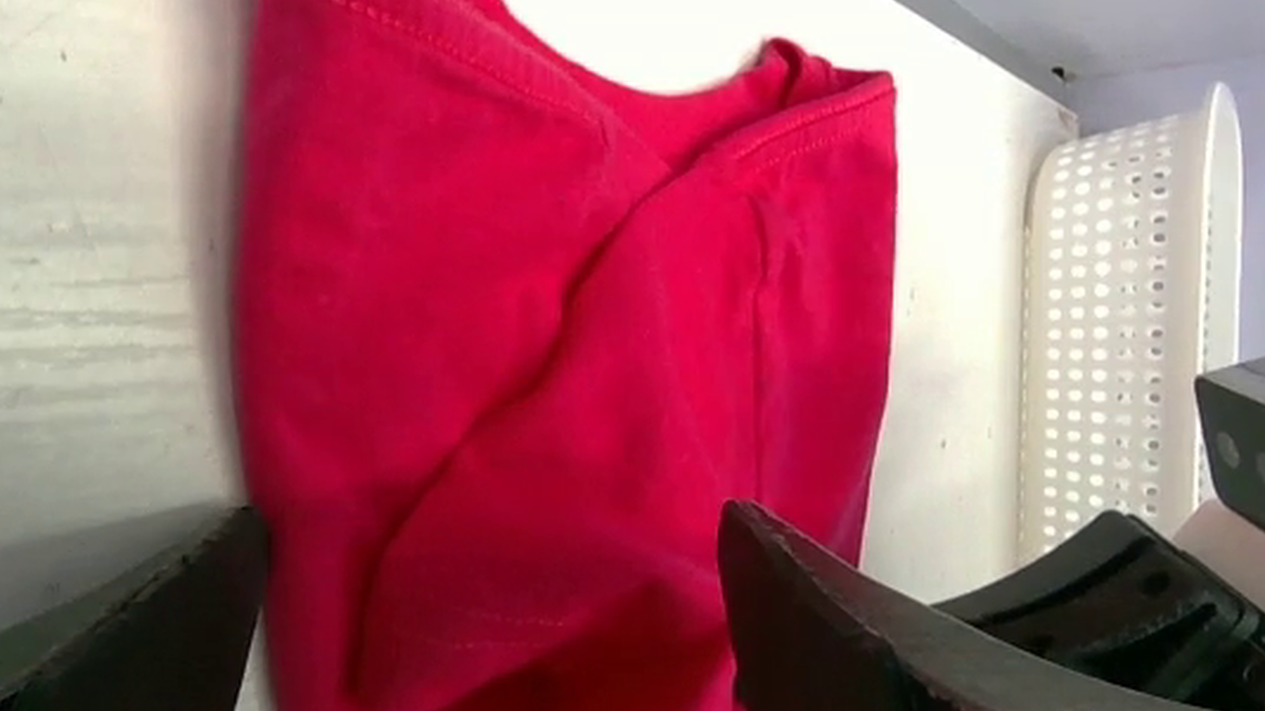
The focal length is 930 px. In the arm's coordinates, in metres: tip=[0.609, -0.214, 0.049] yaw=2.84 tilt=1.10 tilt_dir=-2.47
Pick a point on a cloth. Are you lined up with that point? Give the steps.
Cloth: pixel (557, 309)
Where the gripper would land, going straight down: (397, 499)
Error right in the picture ~ 0.042 m
Error up in the picture ~ 0.035 m
Picture right, in the arm's axes = (cos(yaw), sin(yaw)) = (cos(2.84), sin(2.84)) = (-0.955, 0.297)
Picture up, in the arm's axes = (-sin(yaw), cos(yaw)) = (-0.297, -0.955)
Move = error right * picture right + error up * picture up = 0.042 * (-0.955, 0.297) + 0.035 * (-0.297, -0.955) = (-0.051, -0.021) m
Target = tip + move = (0.609, -0.214) + (-0.051, -0.021) = (0.558, -0.235) m
Length of the move = sqrt((-0.051)**2 + (-0.021)**2) = 0.055 m
Lined up (within 0.02 m)? 0.055 >= 0.02, so no
